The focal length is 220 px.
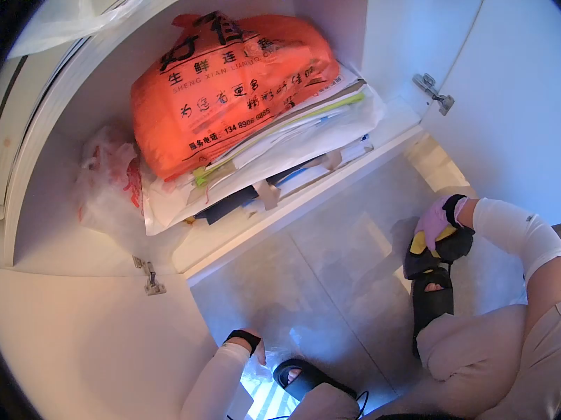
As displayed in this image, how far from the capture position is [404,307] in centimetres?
45.9

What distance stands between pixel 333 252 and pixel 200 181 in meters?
0.37

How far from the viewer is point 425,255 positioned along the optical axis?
43.0 centimetres

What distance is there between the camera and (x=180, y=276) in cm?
48.6

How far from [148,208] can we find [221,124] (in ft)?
0.72

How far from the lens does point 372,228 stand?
538 millimetres

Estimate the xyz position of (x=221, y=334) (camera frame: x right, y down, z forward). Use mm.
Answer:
(-175, 352, 524)

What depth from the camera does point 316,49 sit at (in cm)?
23.7

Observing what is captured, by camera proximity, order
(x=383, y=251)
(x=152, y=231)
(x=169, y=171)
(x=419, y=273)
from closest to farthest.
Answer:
1. (x=169, y=171)
2. (x=152, y=231)
3. (x=419, y=273)
4. (x=383, y=251)

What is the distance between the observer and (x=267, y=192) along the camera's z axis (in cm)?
38.3

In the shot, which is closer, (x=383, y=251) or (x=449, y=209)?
(x=449, y=209)

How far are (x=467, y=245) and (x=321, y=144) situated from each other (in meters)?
0.41

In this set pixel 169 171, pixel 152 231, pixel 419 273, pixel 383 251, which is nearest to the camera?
pixel 169 171

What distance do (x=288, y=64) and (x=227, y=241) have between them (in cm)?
37.8

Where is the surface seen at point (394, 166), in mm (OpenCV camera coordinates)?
(324, -127, 546)

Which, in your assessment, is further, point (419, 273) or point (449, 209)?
point (419, 273)

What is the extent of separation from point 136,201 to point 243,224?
0.23 meters

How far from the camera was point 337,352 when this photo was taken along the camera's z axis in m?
0.46

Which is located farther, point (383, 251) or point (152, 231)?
point (383, 251)

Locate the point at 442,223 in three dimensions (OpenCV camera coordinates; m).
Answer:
(0.344, 0.029, 0.363)

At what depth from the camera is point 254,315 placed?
0.53 meters

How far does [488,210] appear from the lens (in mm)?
225

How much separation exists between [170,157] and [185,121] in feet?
0.21
